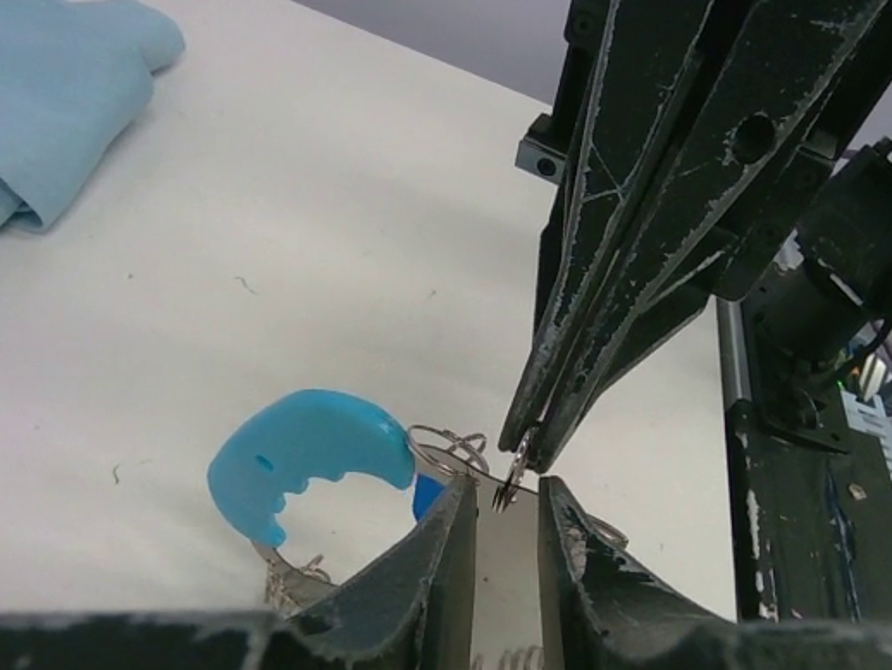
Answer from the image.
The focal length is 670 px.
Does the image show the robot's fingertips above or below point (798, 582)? Above
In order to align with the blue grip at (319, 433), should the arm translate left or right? Left
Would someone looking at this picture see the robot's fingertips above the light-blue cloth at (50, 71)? No
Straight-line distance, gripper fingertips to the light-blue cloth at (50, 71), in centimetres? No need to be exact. Approx. 39 cm
